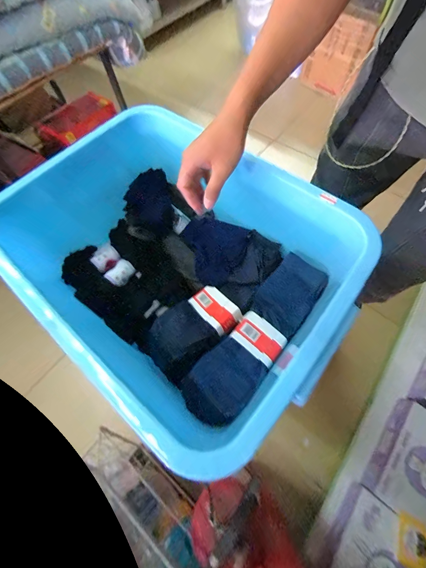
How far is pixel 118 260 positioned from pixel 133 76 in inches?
67.27

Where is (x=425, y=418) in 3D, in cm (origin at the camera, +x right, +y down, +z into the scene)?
(53.0, 33.0, 70.0)

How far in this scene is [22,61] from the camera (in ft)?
2.595

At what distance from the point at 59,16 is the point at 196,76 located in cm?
134.5

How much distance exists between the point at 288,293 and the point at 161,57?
2.056m

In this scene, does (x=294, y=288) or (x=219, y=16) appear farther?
(x=219, y=16)

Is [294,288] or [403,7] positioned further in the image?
[294,288]

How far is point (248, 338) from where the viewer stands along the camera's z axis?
18.17 inches

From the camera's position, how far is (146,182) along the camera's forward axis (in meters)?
0.557

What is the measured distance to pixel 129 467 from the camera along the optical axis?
72.4 centimetres

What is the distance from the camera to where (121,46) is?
3.150ft

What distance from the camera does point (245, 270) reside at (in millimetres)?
537

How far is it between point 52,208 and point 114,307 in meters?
0.209

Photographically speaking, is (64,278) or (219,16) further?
(219,16)

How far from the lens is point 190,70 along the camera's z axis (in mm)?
1839

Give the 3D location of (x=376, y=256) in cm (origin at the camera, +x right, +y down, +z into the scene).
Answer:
(20.0, -3.5, 32.3)

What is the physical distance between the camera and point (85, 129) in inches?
50.13

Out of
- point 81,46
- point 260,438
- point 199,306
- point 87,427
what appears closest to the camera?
point 260,438

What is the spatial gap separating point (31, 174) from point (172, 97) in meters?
1.822

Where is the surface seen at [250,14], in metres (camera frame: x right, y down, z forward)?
(0.208, -1.519, 1.360)

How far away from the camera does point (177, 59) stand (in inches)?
70.03

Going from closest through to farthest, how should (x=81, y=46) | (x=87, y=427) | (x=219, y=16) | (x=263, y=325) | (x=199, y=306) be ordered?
(x=263, y=325)
(x=199, y=306)
(x=87, y=427)
(x=81, y=46)
(x=219, y=16)

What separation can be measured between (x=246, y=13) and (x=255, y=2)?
0.068 meters
